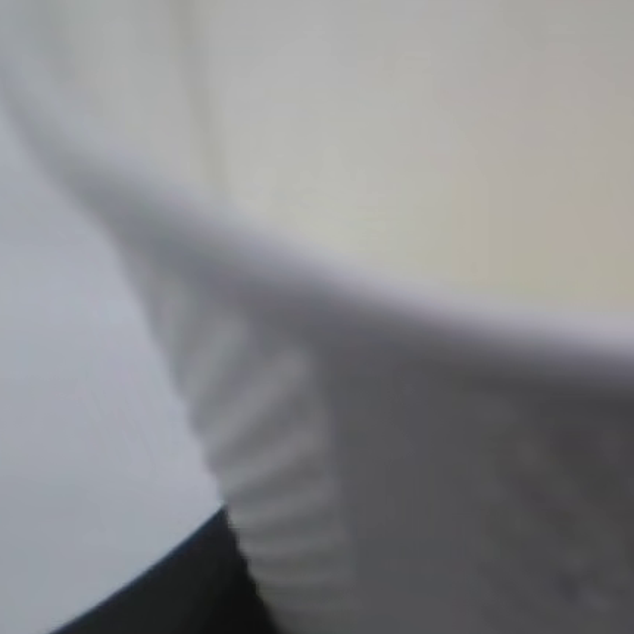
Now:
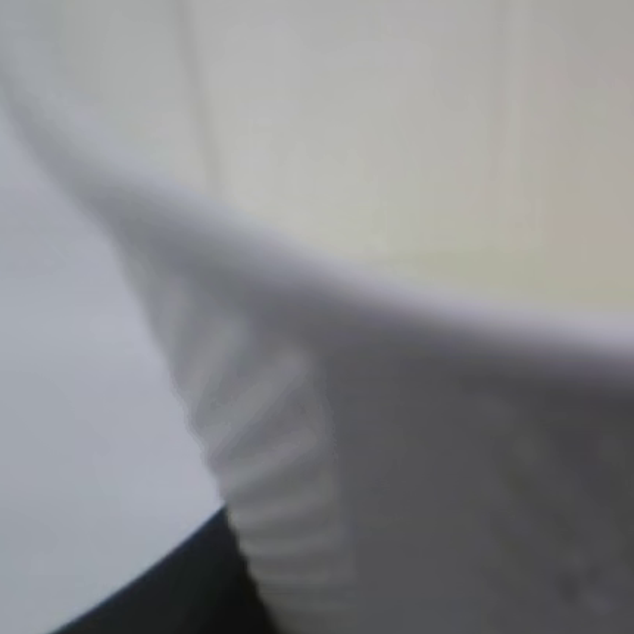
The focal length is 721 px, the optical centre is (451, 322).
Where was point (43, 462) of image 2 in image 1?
[82, 433]
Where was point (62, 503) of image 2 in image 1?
[100, 474]
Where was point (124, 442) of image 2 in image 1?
[161, 416]
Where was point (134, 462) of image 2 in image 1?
[171, 437]
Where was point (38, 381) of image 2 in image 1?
[79, 354]
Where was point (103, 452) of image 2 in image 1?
[141, 425]
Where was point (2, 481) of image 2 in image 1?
[42, 451]
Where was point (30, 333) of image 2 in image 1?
[71, 306]
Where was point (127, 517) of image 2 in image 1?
[163, 490]
